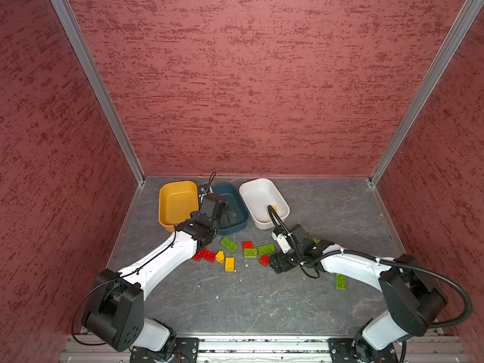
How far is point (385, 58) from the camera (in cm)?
83.8
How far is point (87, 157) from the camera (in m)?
0.87
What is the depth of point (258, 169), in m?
1.24
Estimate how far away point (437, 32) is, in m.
0.79
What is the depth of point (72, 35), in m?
0.77
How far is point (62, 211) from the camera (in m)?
0.74
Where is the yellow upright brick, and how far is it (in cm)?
(229, 262), 94.2 cm
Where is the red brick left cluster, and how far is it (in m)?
(209, 257), 0.946 m
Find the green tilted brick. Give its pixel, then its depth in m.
(226, 241), 0.985 m
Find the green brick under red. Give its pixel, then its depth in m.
(248, 253), 0.959 m
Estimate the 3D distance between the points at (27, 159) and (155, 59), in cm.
50.2
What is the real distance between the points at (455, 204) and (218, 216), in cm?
76.6
